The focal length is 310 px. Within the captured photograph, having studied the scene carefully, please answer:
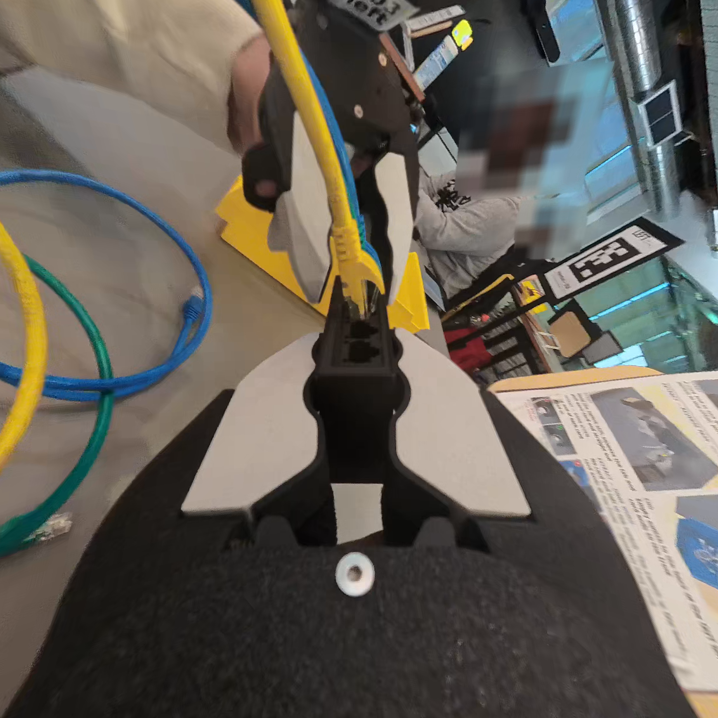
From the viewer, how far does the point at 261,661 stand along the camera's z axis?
0.134 ft

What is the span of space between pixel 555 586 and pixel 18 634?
235 mm

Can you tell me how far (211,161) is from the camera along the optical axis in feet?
1.389

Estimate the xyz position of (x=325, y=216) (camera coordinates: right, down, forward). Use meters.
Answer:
(-0.018, -0.075, 0.164)

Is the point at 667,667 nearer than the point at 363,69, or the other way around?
the point at 667,667

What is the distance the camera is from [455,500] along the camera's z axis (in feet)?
0.210

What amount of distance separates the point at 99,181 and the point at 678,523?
63.8 cm

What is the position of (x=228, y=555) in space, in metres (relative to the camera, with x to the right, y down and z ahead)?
(-0.022, 0.032, 0.052)

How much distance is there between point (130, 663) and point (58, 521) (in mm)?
195

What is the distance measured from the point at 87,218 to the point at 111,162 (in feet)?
0.283

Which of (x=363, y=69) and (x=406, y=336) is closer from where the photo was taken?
(x=406, y=336)

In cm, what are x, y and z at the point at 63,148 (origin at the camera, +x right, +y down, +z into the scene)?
(-26.2, -18.6, 27.5)

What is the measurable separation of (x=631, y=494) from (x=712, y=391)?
0.597 ft

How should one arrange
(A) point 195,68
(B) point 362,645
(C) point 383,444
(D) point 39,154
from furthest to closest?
(D) point 39,154
(A) point 195,68
(C) point 383,444
(B) point 362,645

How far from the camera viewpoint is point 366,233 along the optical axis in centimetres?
20.7

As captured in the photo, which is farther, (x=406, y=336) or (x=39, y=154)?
(x=39, y=154)

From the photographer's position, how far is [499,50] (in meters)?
2.824

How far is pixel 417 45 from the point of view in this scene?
6.650 ft

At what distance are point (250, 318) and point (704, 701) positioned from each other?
0.503 meters

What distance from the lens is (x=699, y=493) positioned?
31.8 centimetres

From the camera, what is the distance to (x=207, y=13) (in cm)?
19.2

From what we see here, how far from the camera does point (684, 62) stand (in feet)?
11.544

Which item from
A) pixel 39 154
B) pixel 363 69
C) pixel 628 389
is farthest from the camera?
pixel 628 389
